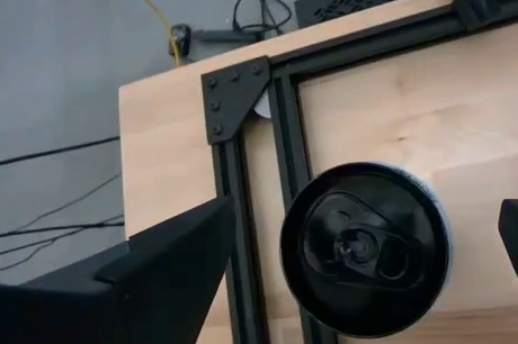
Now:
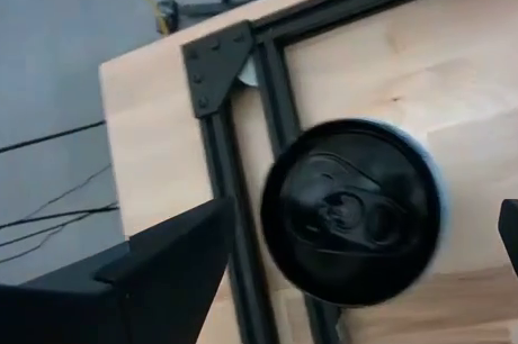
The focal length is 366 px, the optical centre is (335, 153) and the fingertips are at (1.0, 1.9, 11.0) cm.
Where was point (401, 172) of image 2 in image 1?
[411, 212]
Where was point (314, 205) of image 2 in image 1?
[331, 239]
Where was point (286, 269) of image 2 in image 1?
[301, 300]
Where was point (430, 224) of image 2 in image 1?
[438, 261]
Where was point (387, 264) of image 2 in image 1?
[396, 298]
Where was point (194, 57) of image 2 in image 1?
[212, 87]
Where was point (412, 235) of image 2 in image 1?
[420, 271]
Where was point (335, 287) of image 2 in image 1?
[346, 317]
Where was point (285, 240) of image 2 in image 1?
[301, 271]
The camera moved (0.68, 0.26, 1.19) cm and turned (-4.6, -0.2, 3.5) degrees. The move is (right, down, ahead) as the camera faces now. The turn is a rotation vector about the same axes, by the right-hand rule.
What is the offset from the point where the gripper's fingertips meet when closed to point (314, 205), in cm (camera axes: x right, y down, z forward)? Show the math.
Same point in image 1: (331, 239)
Lens distortion: small
With the camera's turn undone = (331, 239) rotated by (4.6, 0.2, -3.5) degrees = (337, 209)
Shift in x = 337 - 314 = 23 px
Pixels from centre = 337 - 335 = 2 px
Depth = (focal length * move right - pixels from centre * move ahead) / shift = (366 * 0.68 - 2 * 1.19) / 23 = (248.88 - 2.38) / 23 = 246.5 / 23 = 10.7 cm
Right of the camera = (x - centre x) * depth / focal length = (314 - 335) * 10.7 / 366 = -0.6 cm
Down from the camera = (y - centre y) * depth / focal length = (205 - 153) * 10.7 / 366 = 1.5 cm
Offset = (right, down, depth) - fingertips = (-0.6, 1.5, 10.7) - (1.0, 1.9, 11.0) = (-1.6, -0.4, -0.3) cm
Is that point where the fingertips would close? yes
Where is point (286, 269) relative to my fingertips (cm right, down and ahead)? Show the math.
Same point in image 1: (301, 300)
Lens distortion: small
With the camera's turn undone = (301, 300) rotated by (4.6, 0.2, -3.5) degrees = (311, 269)
Shift in x = 311 - 286 = 25 px
Pixels from centre = 311 - 335 = -24 px
Depth = (focal length * move right - pixels from centre * move ahead) / shift = (366 * 0.68 - (-24) * 1.19) / 25 = (248.88 - (-28.56)) / 25 = 277.44 / 25 = 11.1 cm
Right of the camera = (x - centre x) * depth / focal length = (286 - 335) * 11.1 / 366 = -1.5 cm
Down from the camera = (y - centre y) * depth / focal length = (269 - 153) * 11.1 / 366 = 3.5 cm
Offset = (right, down, depth) - fingertips = (-1.5, 3.5, 11.1) - (1.0, 1.9, 11.0) = (-2.5, 1.6, 0.1) cm
Is that point where the fingertips would close? maybe
